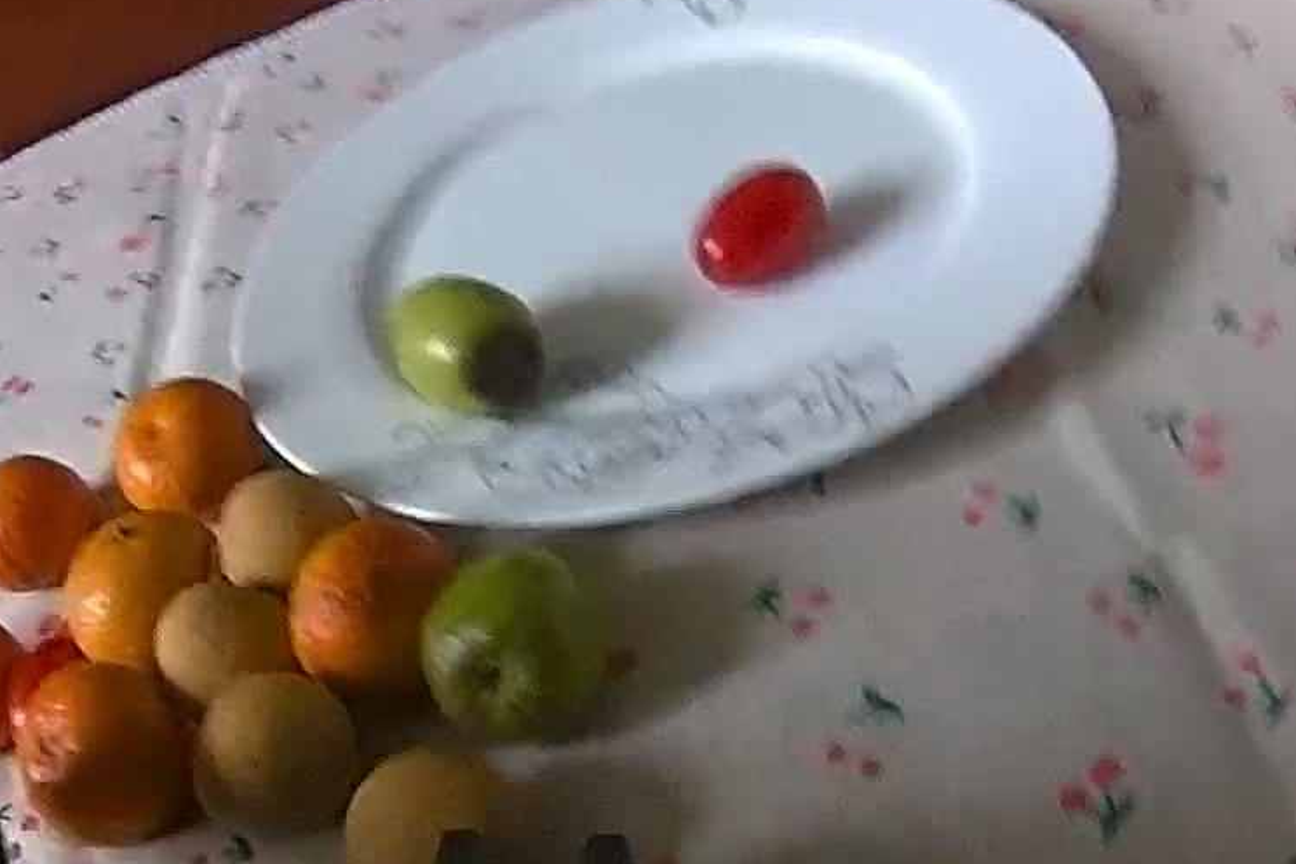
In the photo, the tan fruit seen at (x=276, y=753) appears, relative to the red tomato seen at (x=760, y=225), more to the left.
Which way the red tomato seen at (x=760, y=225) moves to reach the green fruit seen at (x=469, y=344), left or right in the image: left.
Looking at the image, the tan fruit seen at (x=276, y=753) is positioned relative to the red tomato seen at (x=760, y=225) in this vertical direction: down.
